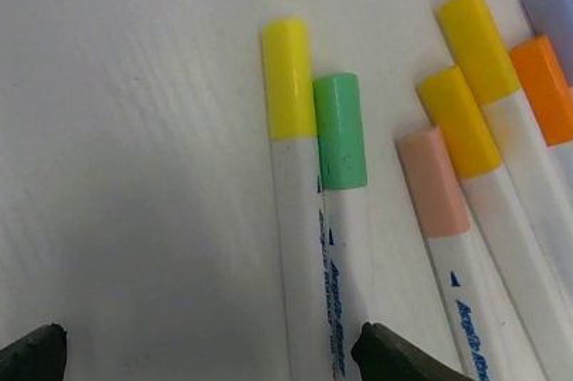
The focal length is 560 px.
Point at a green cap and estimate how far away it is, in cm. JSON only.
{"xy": [342, 150], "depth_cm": 15.0}
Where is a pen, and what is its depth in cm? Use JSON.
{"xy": [285, 37], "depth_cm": 14.6}
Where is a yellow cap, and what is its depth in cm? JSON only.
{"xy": [464, 19], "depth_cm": 15.2}
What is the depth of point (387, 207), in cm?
16.1
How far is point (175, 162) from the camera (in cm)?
15.2
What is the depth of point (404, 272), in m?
0.165
